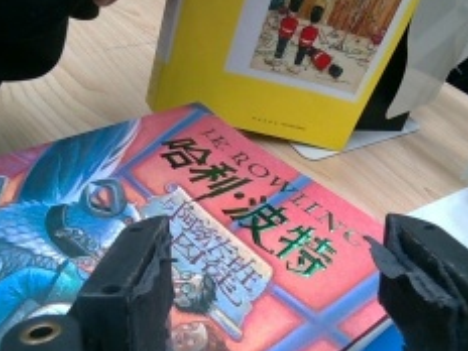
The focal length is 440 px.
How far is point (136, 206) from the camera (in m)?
0.19
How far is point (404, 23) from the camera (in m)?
0.28
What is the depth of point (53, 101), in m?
0.32
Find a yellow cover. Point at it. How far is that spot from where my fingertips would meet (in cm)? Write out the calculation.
Where the fingertips would meet: pixel (275, 249), depth ~ 11.2 cm
Yellow cover: pixel (216, 69), depth ~ 28.6 cm
Ahead = object depth - fingertip depth = 28.6 - 11.2 = 17.4 cm
Right of the fingertips ~ -2.4 cm
Down from the fingertips ~ -10.5 cm
Distance = sqrt(ahead**2 + right**2 + down**2) = sqrt(17.4**2 + (-2.4)**2 + (-10.5)**2) = 20.5 cm
